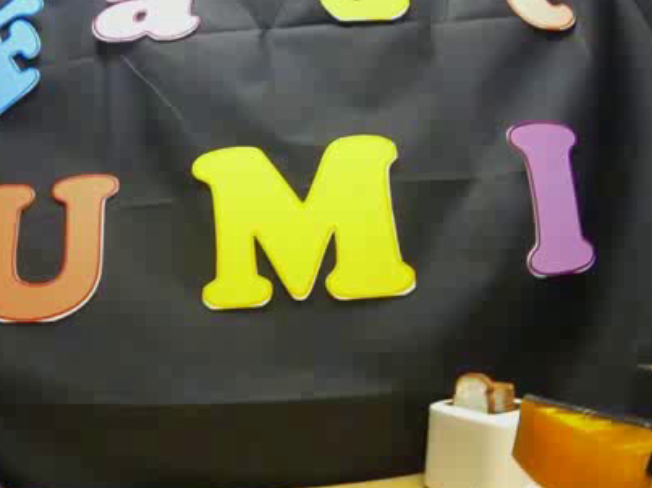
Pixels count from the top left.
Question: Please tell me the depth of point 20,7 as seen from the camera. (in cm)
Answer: 85.1 cm

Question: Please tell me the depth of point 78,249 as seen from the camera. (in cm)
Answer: 74.7 cm

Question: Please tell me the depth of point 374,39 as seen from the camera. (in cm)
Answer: 82.3 cm

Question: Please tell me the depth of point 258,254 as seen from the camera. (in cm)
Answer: 75.2 cm

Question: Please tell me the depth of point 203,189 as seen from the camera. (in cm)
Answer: 77.0 cm

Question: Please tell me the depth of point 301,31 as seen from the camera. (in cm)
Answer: 83.1 cm

